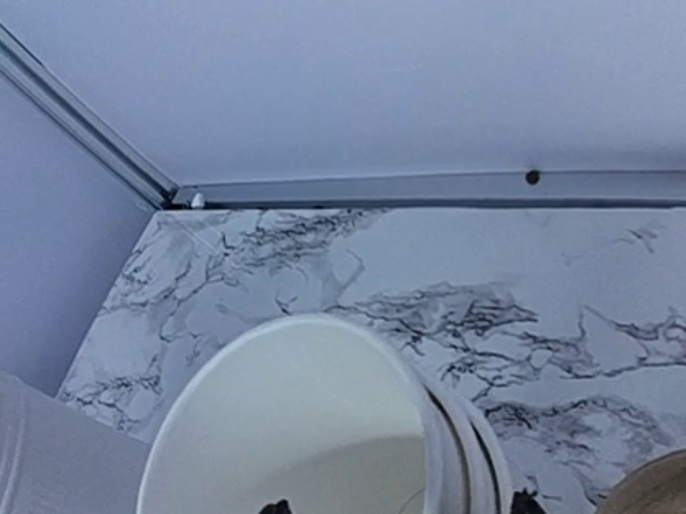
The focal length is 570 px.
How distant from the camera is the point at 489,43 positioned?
0.861 feet

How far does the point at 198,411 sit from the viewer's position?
144 mm

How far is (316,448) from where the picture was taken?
0.162m

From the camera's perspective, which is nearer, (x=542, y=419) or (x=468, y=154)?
(x=542, y=419)

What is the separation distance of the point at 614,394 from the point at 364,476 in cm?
12.2

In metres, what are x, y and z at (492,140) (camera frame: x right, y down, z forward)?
(0.089, -0.070, 0.327)

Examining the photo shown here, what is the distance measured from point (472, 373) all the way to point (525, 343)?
0.030m

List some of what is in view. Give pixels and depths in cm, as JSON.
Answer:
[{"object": "cup wall", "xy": [292, 476], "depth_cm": 16.1}]

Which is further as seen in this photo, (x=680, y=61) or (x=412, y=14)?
(x=412, y=14)

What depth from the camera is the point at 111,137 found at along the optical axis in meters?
0.570

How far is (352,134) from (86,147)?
338mm

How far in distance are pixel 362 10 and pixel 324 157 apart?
16.1 cm

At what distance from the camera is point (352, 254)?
366 mm

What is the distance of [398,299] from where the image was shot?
12.65 inches

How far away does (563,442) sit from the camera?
0.726 ft

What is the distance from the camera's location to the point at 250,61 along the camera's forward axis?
1.197 ft

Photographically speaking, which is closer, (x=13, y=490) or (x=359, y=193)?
(x=13, y=490)

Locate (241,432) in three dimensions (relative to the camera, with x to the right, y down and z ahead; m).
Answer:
(-0.029, 0.048, 0.151)
